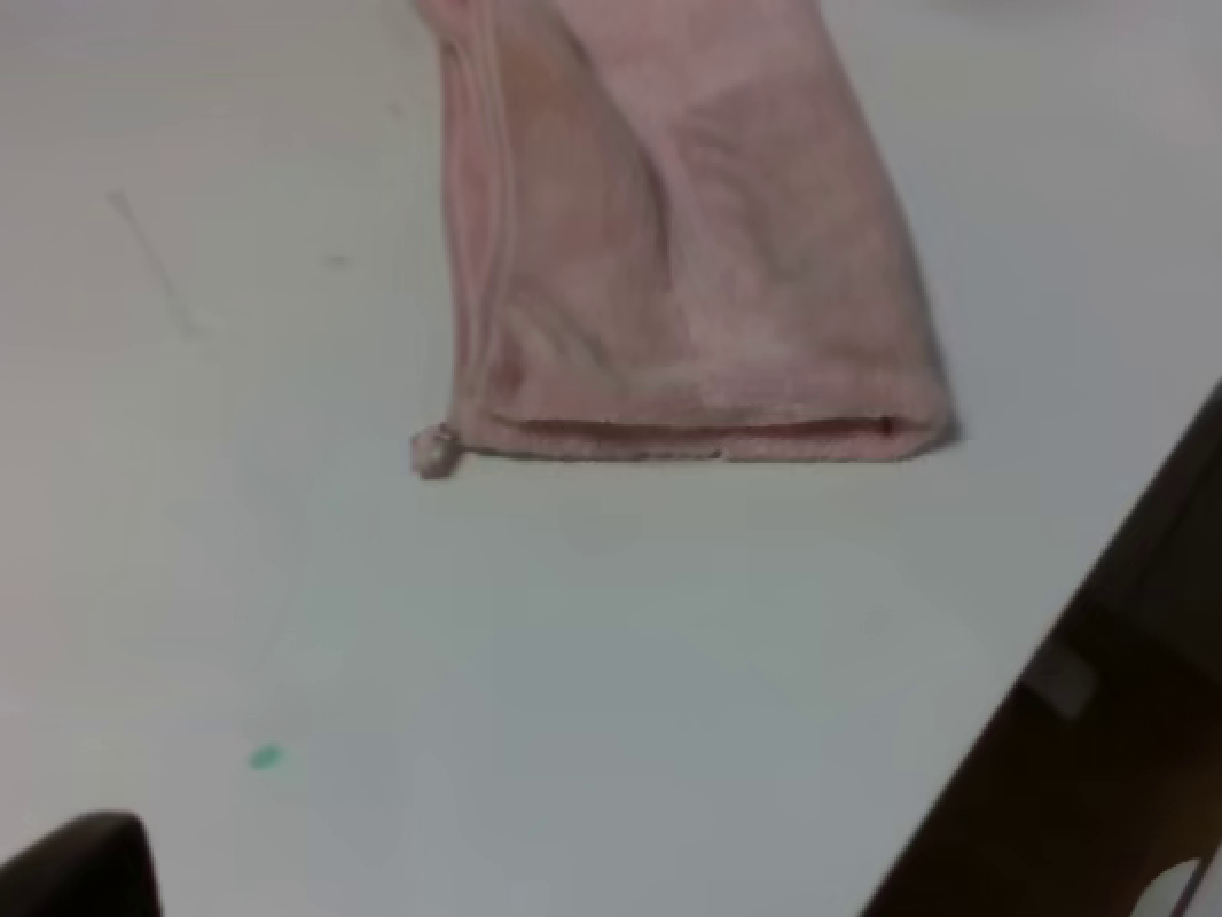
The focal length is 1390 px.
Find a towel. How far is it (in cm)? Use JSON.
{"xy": [682, 257], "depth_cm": 50.8}
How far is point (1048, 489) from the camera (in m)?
0.497
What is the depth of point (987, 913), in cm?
119.4
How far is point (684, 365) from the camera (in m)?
0.473
